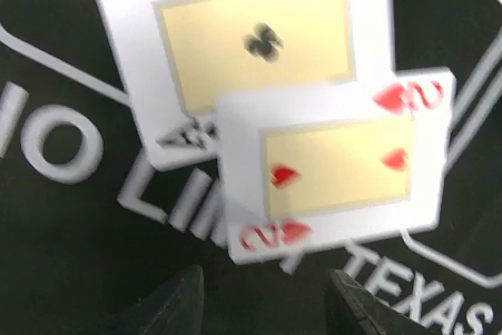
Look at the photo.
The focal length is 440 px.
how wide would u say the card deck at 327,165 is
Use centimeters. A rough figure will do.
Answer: 6 centimeters or so.
